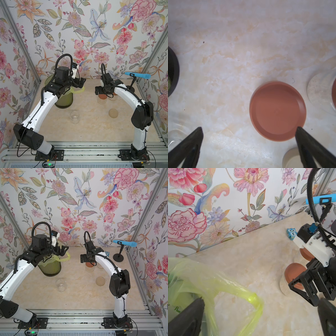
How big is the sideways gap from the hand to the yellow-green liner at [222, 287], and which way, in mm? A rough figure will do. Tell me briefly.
Something like 70 millimeters left.

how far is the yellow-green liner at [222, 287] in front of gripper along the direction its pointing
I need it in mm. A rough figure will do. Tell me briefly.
89 millimeters or so.

